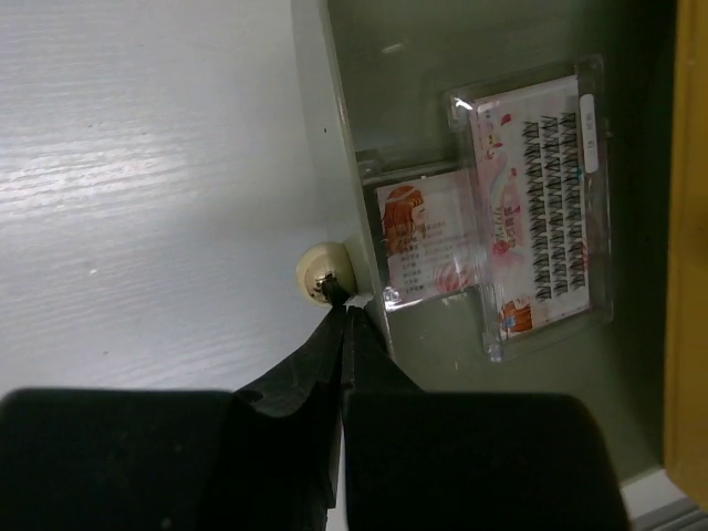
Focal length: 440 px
Is point [604, 172] nearer the camera than point [647, 312] is? (Y/N)
=> Y
Which one is more in the foreground, point [496, 273] or point [677, 346]?
=> point [677, 346]
Of the two, point [354, 480] and point [279, 180], which is closest to the camera?
=> point [354, 480]
In this picture, how far from the camera is point [201, 28]? A rough figure will do.
=> around 171 mm
